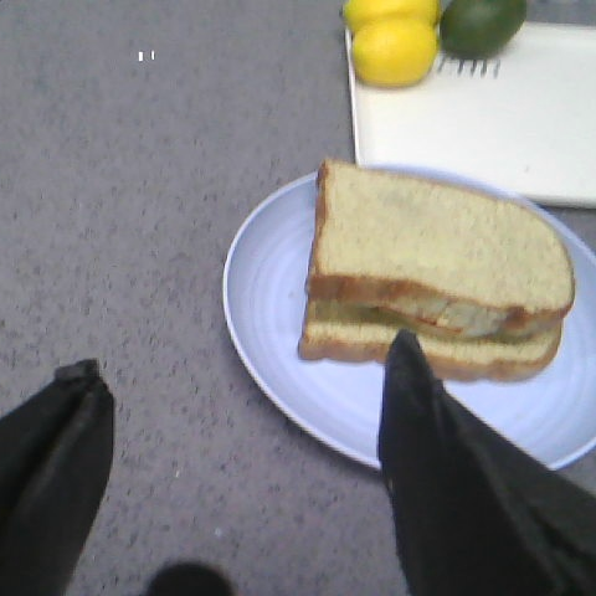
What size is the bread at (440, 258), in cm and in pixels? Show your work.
Physical size ≈ 13.8 cm
Opposite edges: (315, 231), (574, 287)
Size in the image = √((574 − 315)² + (287 − 231)²) = 265 px
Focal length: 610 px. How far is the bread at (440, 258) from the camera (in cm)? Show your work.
Depth = focal length × physical size ÷ size in the image = 610 × 13.8 ÷ 265 = 31.8 cm
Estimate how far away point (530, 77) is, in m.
0.549
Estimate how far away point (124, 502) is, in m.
0.286
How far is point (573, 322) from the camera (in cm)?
35.3
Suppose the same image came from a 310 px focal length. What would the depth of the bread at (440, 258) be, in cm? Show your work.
Depth = focal length × physical size ÷ size in the image = 310 × 13.8 ÷ 265 = 16.1 cm
